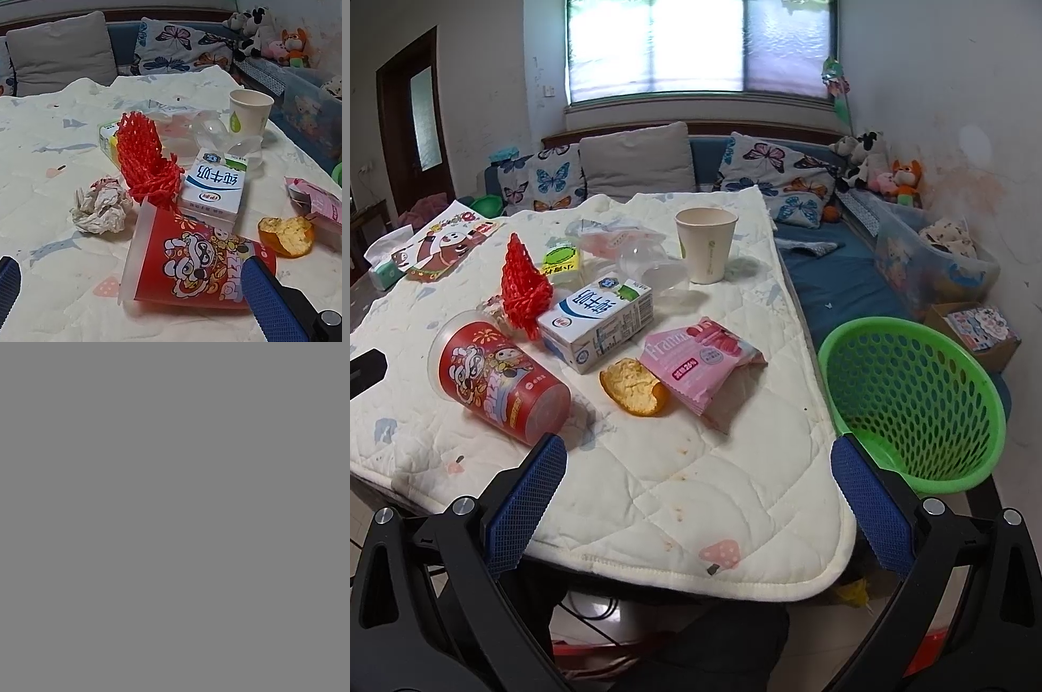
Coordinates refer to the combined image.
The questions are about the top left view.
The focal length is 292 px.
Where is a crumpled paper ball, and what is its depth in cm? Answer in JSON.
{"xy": [101, 206], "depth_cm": 28.4}
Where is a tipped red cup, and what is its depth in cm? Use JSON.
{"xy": [191, 269], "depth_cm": 19.2}
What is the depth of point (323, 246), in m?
0.27
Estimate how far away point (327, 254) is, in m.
0.26
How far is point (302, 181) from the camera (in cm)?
30.8
